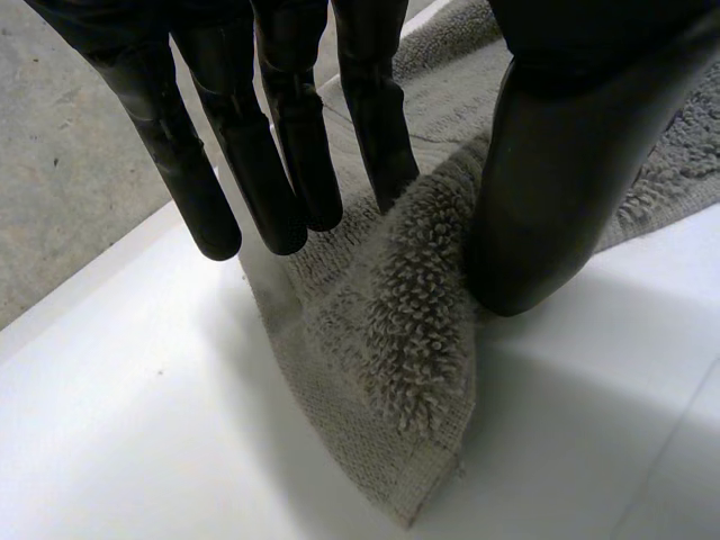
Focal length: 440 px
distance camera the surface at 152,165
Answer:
509 millimeters
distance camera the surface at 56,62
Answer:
443 millimeters
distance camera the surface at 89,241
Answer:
487 millimeters
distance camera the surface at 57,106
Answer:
450 millimeters
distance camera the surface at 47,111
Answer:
446 millimeters
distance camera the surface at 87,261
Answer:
489 millimeters
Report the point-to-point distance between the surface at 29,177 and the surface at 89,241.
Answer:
83 millimeters
